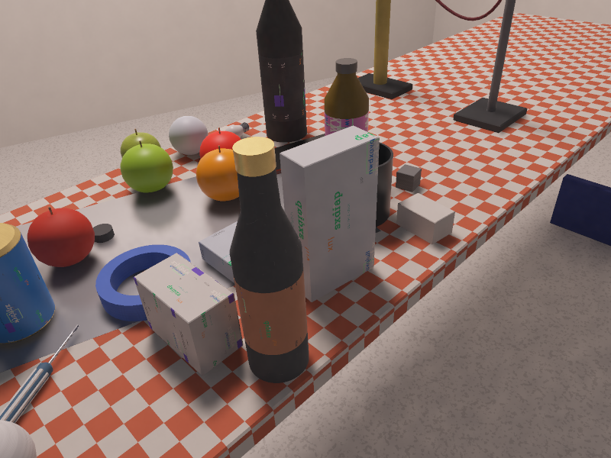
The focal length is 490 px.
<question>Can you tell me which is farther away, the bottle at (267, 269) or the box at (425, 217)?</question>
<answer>The box.</answer>
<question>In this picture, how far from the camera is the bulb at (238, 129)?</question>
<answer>884mm.</answer>
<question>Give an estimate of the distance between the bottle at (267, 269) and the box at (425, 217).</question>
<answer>296mm.</answer>
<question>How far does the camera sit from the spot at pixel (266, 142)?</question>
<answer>355mm.</answer>
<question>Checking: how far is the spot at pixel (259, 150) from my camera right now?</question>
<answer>345mm.</answer>
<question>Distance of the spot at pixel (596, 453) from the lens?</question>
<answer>1145mm.</answer>
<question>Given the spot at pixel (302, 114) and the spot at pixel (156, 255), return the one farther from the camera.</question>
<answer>The spot at pixel (302, 114).</answer>
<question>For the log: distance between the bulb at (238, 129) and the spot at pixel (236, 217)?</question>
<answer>254mm.</answer>
